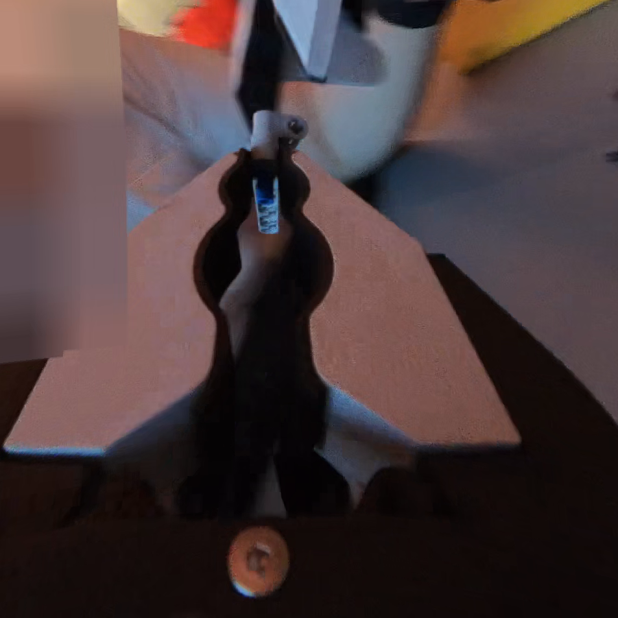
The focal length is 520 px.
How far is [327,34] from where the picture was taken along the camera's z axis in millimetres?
122

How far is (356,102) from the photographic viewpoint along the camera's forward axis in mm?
383

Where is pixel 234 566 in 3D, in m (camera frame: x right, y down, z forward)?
(-0.008, 0.024, 0.057)

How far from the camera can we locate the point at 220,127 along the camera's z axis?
410 millimetres

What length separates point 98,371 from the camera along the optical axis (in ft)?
0.25

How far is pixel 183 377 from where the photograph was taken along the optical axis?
0.07 meters

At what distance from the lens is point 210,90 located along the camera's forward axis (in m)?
0.40

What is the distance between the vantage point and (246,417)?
371mm

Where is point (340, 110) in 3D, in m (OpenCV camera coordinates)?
(0.024, -0.163, 0.397)

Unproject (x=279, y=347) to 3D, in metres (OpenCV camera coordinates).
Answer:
(-0.024, 0.021, 0.391)

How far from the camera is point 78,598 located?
0.174 ft

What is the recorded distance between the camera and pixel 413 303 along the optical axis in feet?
0.29
